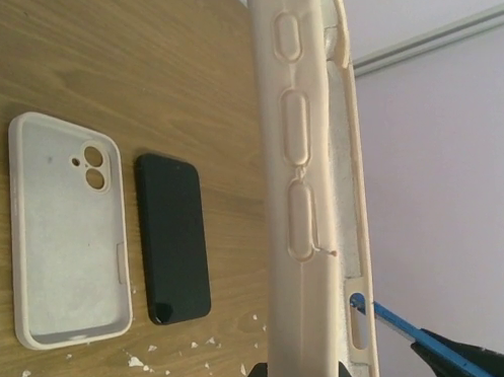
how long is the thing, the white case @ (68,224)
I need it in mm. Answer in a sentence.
A ruler laid along the white case @ (68,224) would read about 151 mm.
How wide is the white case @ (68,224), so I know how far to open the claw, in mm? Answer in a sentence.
The width of the white case @ (68,224) is 76 mm.
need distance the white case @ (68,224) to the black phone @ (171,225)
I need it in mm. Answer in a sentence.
The vector from the white case @ (68,224) to the black phone @ (171,225) has a length of 93 mm.
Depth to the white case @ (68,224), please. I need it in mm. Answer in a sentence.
Along the camera's viewing axis, the white case @ (68,224) is 268 mm out.
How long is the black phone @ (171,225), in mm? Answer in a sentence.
The longest visible dimension of the black phone @ (171,225) is 144 mm.
